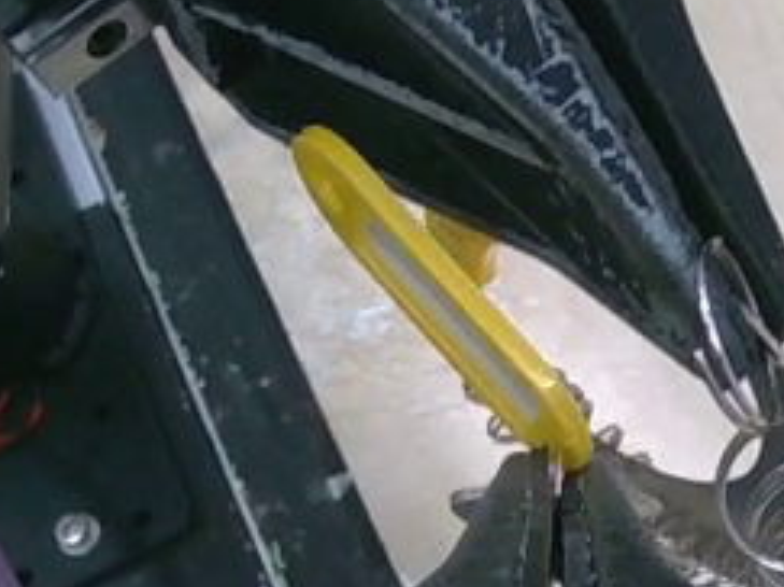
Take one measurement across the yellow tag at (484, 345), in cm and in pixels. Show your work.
Physical size ≈ 5.0 cm
Edges: (295, 139), (589, 460)
Size in the image = √((589 − 295)² + (460 − 139)²) = 435 px
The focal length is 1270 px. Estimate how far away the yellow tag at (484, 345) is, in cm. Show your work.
Distance from the camera = focal length × physical size ÷ size in the image = 1270 × 5.0 ÷ 435 = 14.6 cm
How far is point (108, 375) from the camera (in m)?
0.417
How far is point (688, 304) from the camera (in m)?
0.143
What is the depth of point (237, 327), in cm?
43.5
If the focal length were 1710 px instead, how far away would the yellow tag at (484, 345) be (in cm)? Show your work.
Distance from the camera = focal length × physical size ÷ size in the image = 1710 × 5.0 ÷ 435 = 19.7 cm
